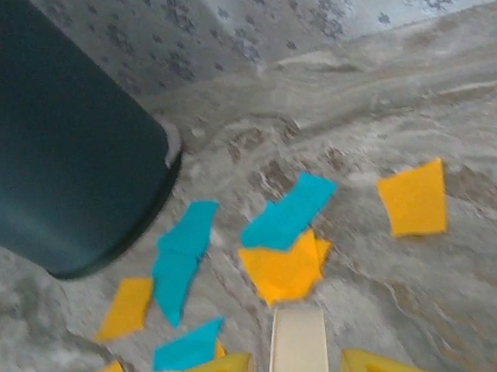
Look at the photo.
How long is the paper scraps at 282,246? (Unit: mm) around 85mm
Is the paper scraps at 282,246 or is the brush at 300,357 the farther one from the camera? the paper scraps
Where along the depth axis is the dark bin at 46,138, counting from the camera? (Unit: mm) around 378mm
